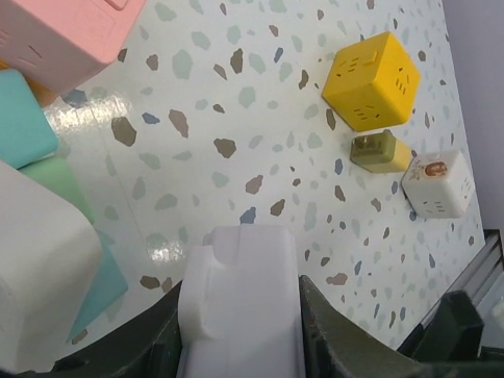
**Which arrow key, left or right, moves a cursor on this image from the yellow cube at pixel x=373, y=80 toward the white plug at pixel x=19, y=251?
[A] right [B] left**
[B]

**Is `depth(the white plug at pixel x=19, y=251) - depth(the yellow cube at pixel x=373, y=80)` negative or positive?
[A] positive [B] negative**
[B]

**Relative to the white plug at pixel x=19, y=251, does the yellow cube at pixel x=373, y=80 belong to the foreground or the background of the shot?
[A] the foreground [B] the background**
[B]

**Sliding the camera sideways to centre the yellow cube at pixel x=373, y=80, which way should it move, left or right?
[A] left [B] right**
[B]

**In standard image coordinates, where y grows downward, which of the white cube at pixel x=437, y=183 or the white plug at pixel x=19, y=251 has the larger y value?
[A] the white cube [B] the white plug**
[B]

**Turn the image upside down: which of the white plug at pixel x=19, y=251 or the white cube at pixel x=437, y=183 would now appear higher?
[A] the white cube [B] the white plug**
[B]

